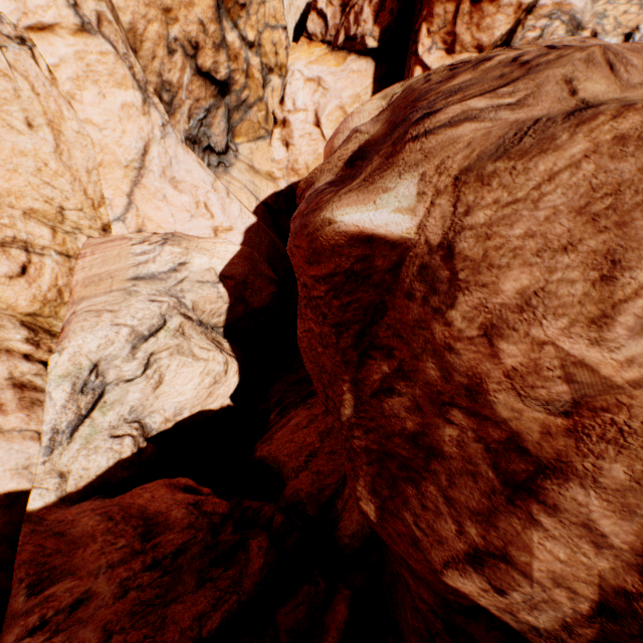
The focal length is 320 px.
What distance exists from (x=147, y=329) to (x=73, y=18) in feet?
41.7

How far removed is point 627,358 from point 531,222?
5.63 feet

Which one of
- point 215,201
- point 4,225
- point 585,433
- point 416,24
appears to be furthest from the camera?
point 416,24

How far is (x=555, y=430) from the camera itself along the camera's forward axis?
352 cm

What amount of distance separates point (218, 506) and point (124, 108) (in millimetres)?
15907

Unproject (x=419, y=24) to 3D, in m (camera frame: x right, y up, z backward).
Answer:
(5.94, 17.99, -19.48)

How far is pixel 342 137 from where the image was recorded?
1347cm

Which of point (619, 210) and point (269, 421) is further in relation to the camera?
point (269, 421)

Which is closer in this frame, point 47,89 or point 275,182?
point 47,89

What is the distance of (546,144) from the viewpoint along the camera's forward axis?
4047 millimetres

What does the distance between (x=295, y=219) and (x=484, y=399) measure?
16.6 feet

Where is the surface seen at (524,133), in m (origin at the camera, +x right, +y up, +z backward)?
(2.78, 2.58, -4.40)

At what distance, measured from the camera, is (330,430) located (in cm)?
1316

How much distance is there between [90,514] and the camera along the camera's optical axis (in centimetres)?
735

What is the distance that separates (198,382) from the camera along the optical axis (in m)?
11.8

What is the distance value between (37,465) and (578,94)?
1358 centimetres

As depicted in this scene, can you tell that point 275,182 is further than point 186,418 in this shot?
Yes

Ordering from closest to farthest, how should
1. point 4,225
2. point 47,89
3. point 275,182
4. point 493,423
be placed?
point 493,423, point 4,225, point 47,89, point 275,182

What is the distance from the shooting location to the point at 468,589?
510cm

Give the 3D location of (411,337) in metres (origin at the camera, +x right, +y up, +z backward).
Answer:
(1.30, -0.22, -4.64)

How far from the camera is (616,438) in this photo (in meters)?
3.21

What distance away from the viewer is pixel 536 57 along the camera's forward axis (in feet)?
21.6

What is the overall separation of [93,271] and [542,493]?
13.2 m
